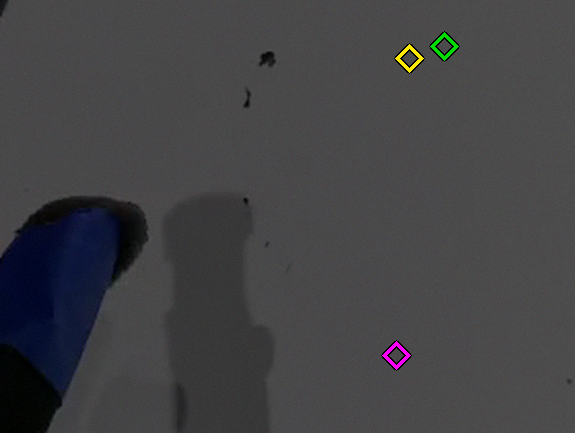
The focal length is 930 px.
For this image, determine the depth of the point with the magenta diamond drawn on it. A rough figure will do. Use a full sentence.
Relative to the camera, the point with the magenta diamond drawn on it sits at a depth of 146mm.
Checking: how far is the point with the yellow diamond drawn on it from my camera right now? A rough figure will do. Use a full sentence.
From where the picture was taken, the point with the yellow diamond drawn on it is about 156mm away.
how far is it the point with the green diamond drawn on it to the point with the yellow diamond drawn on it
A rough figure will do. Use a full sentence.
The point with the green diamond drawn on it and the point with the yellow diamond drawn on it sit about 6mm from each other.
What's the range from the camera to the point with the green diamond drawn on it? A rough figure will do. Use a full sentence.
The z-distance from the camera to the point with the green diamond drawn on it is 153mm.
